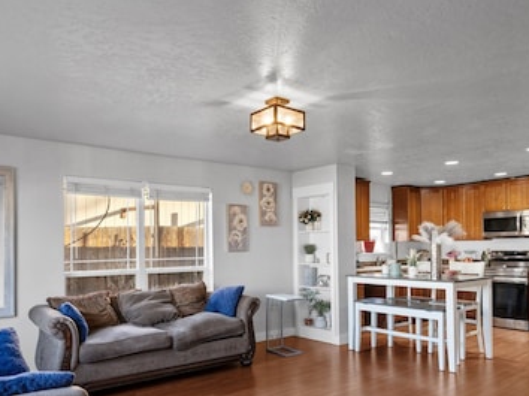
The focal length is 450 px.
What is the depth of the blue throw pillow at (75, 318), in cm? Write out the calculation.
Endpoints: (63, 302), (87, 337)
Real size ≈ 39.0 cm
Size in the image = √((87 - 63)² + (337 - 302)²) = 42 px
Depth = focal length × real size / size in the image = 450 × 39.0 / 42 = 417.9 cm
